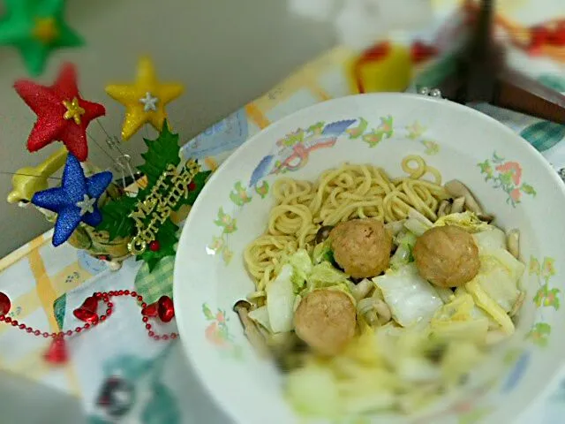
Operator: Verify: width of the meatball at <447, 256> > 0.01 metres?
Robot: Yes.
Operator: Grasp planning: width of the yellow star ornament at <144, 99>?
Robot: 0.041 metres.
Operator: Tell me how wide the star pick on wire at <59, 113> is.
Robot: 0.048 metres.
